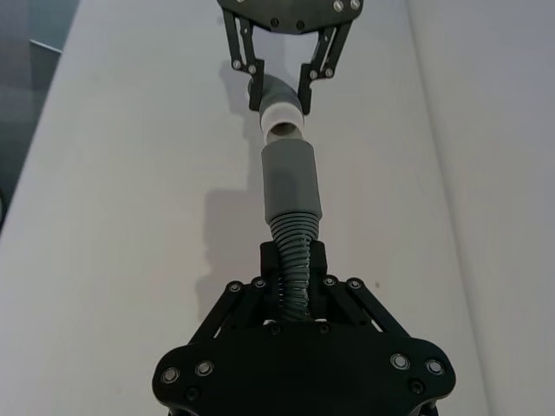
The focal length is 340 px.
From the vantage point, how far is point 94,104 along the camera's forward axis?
284 mm

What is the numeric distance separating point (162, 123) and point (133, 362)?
19.4cm

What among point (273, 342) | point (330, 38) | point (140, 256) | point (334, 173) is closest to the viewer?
point (273, 342)

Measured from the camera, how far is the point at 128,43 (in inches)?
12.51

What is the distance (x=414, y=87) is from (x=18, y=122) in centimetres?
94.7

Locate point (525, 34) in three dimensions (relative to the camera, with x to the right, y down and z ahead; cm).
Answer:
(30.8, -21.7, 42.2)

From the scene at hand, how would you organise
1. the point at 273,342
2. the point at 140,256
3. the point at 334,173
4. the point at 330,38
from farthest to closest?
the point at 334,173 > the point at 140,256 > the point at 330,38 > the point at 273,342

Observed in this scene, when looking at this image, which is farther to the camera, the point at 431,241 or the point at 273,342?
the point at 431,241

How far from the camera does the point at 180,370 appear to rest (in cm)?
9.9

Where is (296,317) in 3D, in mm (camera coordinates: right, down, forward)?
(7, 47, 146)

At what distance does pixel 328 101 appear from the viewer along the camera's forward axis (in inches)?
15.50

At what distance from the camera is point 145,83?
31.0 cm

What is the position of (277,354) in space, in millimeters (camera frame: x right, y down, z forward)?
(-1, 44, 102)

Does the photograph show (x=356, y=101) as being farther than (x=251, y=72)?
Yes

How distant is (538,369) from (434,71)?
40.8 centimetres

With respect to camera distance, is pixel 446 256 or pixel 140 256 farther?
pixel 446 256

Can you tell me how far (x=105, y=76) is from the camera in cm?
29.7

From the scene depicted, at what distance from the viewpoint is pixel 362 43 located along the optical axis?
461 millimetres

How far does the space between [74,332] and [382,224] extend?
286 millimetres

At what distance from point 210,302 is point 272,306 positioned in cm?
12.6

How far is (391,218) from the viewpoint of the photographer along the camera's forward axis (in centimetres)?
36.5

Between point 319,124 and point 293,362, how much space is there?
1.021 ft

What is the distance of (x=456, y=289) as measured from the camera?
0.364 metres
